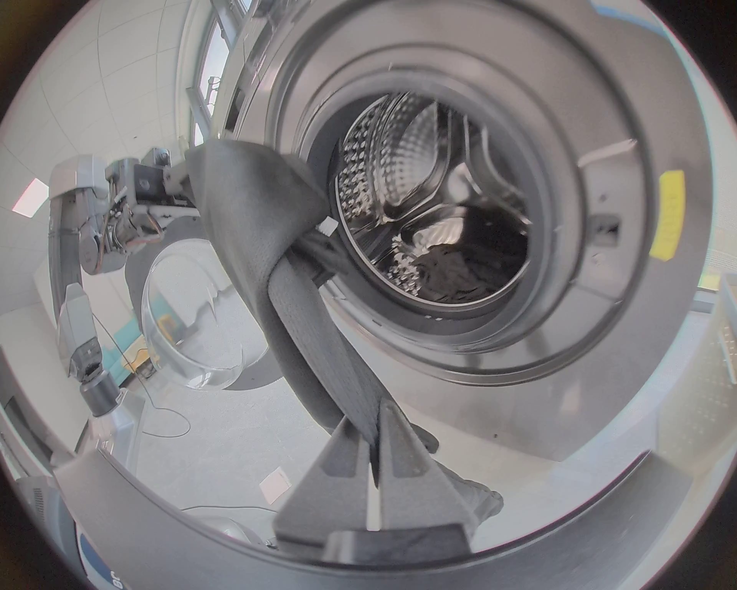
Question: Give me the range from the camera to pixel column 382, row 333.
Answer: 35.6 cm

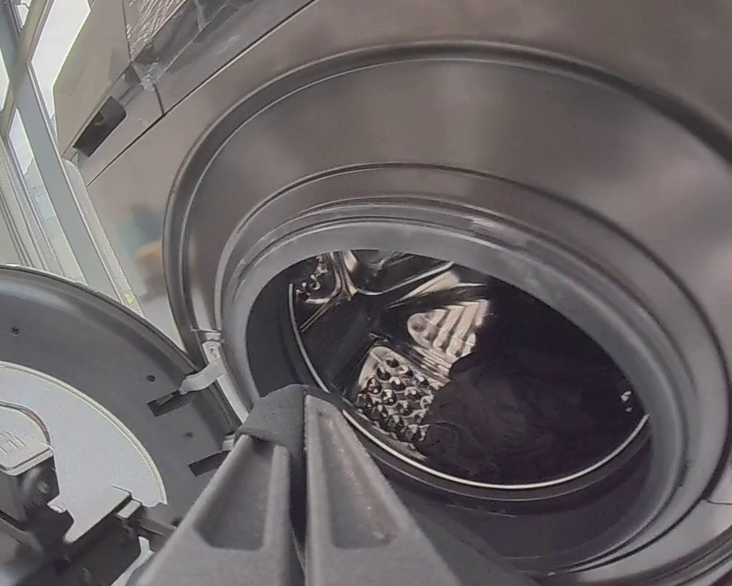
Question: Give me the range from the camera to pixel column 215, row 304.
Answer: 28.6 cm

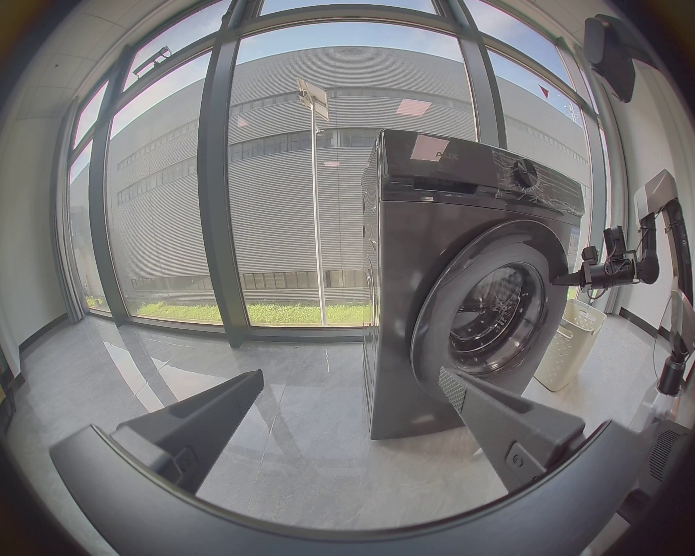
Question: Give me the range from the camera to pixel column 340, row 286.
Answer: 101.8 cm

